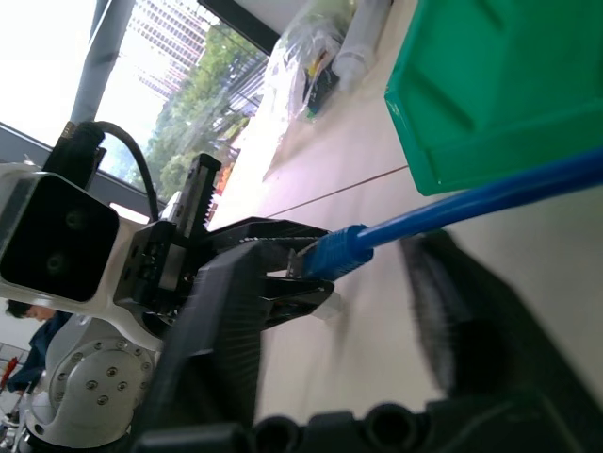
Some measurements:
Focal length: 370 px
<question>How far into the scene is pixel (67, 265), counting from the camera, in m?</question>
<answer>0.141</answer>
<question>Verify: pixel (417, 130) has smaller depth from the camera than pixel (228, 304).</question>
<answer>no</answer>
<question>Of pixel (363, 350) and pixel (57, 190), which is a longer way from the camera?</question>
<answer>pixel (363, 350)</answer>
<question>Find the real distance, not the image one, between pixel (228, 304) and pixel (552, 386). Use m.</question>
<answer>0.059</answer>
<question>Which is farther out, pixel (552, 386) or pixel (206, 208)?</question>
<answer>pixel (206, 208)</answer>
